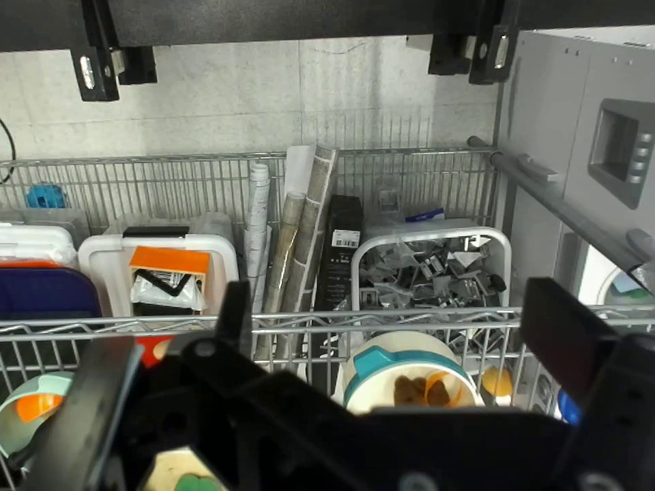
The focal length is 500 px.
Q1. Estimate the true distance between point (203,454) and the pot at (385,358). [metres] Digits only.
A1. 0.349

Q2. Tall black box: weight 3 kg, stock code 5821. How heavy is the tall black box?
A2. 3 kg

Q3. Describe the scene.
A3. A dark gripper reaches over wire racks that hold bins, rolled sheets and a tall black box. One white bin is filled with small grey and metallic parts, and a round white and teal container with brown and orange items sits nearer the camera. A pale wall is behind the racks, and a grey cabinet-like unit stands on the right.

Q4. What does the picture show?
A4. A robot gripper's view of wire shelving holding bins of small parts, rolled sheets and colourful containers.

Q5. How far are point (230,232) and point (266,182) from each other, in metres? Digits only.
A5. 0.124

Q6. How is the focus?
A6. Fairly clear, slightly soft

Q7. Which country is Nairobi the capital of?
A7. Nairobi is the capital of Kenya.

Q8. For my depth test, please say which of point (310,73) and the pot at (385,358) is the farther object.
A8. point (310,73)

